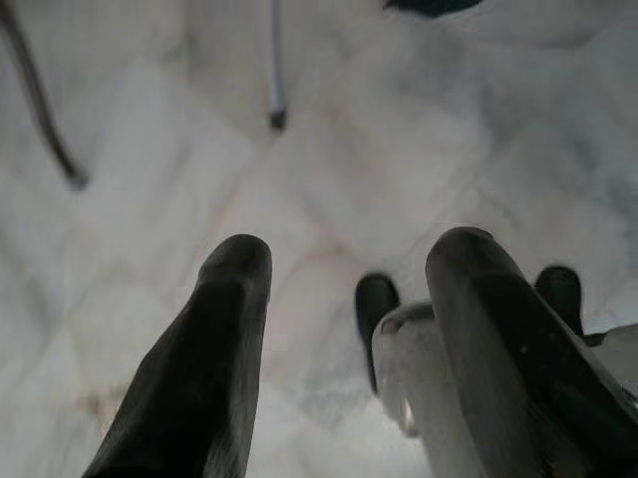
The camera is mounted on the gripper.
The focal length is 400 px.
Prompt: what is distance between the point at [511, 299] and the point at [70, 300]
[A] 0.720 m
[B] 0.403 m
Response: [A]

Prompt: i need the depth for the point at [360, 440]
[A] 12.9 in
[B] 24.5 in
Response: [B]

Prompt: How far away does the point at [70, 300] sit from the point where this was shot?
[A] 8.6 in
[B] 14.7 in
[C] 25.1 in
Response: [C]

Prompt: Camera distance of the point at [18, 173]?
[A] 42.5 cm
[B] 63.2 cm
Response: [B]

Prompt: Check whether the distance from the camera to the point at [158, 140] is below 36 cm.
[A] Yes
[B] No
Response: [B]

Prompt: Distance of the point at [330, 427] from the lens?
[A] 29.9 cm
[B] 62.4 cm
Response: [B]

